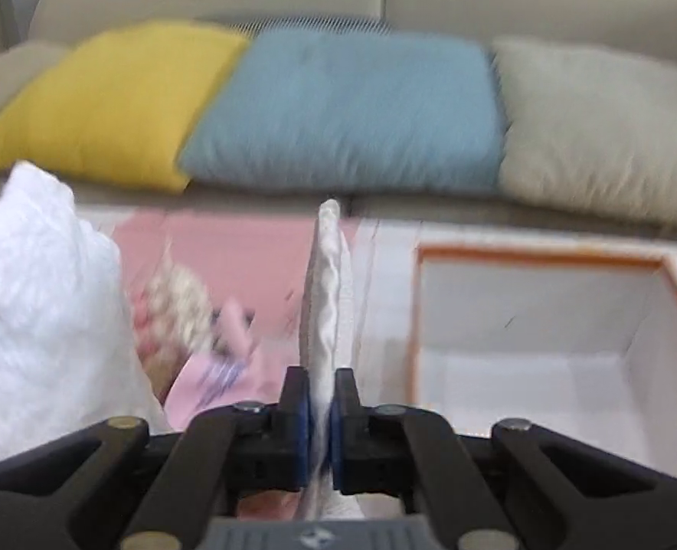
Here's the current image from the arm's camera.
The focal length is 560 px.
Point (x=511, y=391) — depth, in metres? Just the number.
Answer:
0.474
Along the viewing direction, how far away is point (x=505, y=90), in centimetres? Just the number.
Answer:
77.8
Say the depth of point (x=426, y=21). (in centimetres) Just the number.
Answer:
122.4
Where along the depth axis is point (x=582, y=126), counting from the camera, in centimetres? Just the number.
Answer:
66.9
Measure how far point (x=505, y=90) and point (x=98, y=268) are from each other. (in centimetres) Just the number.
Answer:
71.4
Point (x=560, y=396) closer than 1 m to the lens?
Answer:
yes
